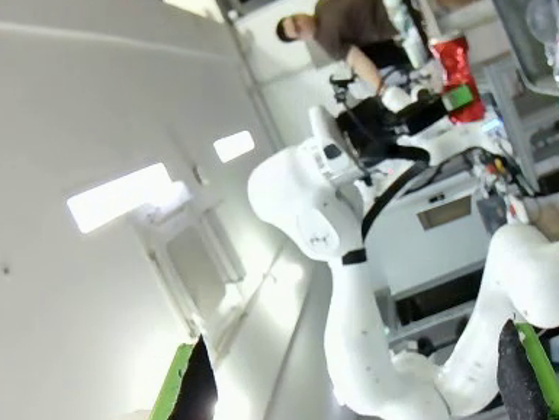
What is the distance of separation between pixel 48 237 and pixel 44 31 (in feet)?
4.490

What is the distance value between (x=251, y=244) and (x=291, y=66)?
262.0 centimetres

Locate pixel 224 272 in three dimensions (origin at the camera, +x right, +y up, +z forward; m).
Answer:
(-0.378, -0.422, 3.587)

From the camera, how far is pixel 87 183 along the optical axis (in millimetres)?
2679

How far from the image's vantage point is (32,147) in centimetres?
236.8

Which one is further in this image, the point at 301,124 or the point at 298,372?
the point at 301,124

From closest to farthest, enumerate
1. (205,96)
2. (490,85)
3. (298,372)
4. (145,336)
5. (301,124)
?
(490,85) < (145,336) < (298,372) < (205,96) < (301,124)

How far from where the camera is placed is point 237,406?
2.935m

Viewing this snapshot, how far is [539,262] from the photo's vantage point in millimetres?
721

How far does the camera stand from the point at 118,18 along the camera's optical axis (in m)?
3.833

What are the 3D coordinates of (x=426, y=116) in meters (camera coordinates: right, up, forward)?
(0.191, 0.123, 0.674)

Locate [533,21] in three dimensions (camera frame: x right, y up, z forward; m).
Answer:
(0.422, 0.321, 0.784)

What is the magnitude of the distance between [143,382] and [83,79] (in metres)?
1.829

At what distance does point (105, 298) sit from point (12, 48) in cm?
139.7

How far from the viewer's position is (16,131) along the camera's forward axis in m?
2.311

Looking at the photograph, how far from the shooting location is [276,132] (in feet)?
20.324

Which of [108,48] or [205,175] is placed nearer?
[108,48]

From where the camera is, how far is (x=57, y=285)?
7.070ft

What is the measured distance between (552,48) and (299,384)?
11.458 feet

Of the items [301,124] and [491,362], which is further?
[301,124]

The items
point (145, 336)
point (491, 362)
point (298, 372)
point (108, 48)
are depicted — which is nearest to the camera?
point (491, 362)

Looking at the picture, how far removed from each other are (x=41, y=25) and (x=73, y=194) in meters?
1.127

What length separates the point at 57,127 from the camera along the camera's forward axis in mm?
2621
